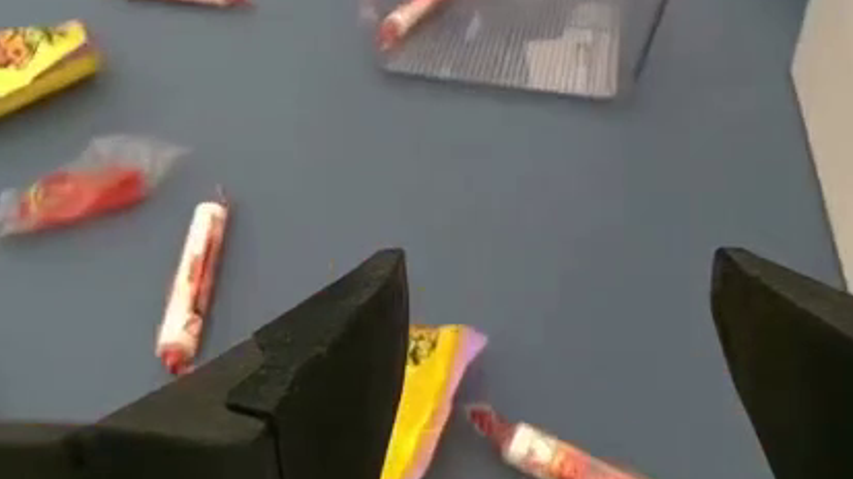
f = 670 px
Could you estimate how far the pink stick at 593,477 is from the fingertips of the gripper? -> Roughly 10.9 centimeters
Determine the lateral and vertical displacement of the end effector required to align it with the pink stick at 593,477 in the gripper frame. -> Right 1.8 centimeters, down 9.3 centimeters
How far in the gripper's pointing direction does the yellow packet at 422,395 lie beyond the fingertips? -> Roughly 6.5 centimeters
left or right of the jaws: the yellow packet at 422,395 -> Left
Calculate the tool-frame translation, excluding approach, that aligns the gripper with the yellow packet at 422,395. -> Left 3.2 centimeters, down 7.3 centimeters
